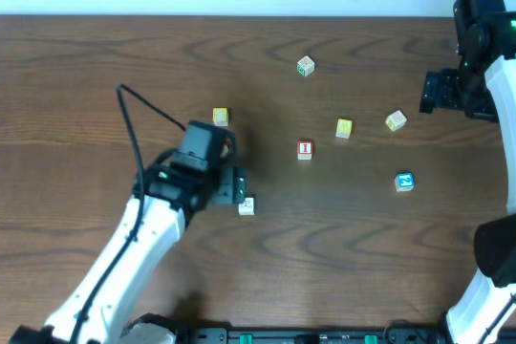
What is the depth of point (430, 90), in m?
0.701
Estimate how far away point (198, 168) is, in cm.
59.3
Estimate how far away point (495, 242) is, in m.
0.491
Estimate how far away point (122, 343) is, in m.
0.566
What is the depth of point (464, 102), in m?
0.650
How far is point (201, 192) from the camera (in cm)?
55.4
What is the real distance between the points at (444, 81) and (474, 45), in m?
0.165
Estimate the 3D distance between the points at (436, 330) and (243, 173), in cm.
41.0
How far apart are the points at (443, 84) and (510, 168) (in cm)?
22.7
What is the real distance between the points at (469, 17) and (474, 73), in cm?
8.0
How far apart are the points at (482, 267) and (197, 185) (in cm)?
36.5
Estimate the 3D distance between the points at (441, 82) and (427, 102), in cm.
3.9
